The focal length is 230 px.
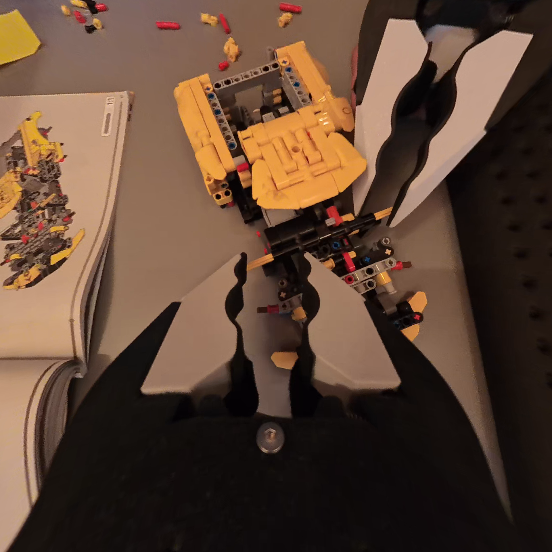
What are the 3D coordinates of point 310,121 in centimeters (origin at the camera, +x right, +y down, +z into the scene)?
(2.2, -9.5, 14.3)

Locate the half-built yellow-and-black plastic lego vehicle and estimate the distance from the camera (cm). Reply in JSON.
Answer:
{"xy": [280, 155], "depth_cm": 13.8}

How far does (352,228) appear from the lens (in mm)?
155

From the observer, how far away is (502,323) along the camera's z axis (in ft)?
0.527

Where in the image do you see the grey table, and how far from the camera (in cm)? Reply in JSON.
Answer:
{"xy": [155, 209], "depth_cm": 20.7}

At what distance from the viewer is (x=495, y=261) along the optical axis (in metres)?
0.169

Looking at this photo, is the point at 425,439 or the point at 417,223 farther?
the point at 417,223

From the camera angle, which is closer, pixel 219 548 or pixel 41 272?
pixel 219 548

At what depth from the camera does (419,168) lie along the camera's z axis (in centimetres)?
13.7

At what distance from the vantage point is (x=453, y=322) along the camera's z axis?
6.95 inches

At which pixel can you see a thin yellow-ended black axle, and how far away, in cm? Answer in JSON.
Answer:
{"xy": [320, 234], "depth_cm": 15.3}

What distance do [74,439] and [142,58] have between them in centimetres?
34.5

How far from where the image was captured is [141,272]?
194mm

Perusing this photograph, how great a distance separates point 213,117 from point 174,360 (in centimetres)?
17.2

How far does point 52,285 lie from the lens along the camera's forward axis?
178 millimetres

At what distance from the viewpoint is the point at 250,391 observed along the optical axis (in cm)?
17.0

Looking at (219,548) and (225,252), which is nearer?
(219,548)

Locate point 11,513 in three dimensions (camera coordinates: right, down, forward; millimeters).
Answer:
(-159, 143, 139)

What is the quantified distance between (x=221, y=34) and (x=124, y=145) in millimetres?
163

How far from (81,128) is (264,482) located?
32.1cm
